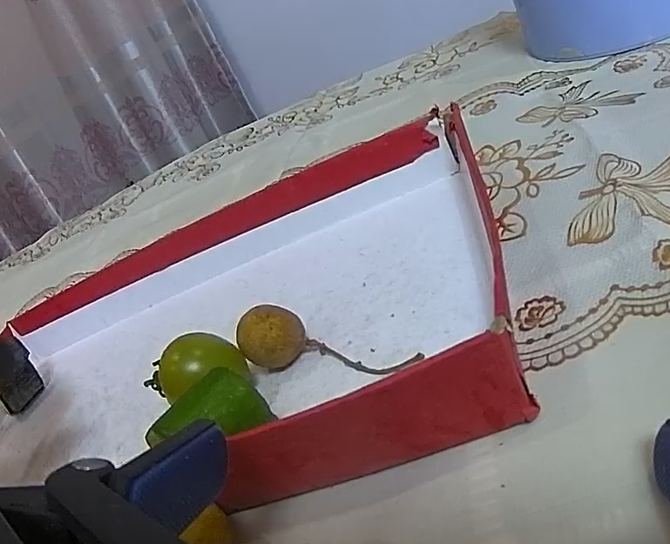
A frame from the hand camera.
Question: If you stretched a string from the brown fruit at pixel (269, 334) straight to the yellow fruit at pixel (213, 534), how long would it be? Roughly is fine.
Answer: 91 millimeters.

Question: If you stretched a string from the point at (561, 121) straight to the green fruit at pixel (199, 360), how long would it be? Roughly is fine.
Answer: 228 millimeters.

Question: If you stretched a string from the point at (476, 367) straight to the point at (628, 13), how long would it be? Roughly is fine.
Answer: 331 millimeters.

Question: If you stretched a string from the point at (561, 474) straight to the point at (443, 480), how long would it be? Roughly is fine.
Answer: 34 millimeters.

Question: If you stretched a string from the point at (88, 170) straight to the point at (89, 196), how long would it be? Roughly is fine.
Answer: 51 millimeters.

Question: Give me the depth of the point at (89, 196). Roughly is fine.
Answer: 1162 millimeters.

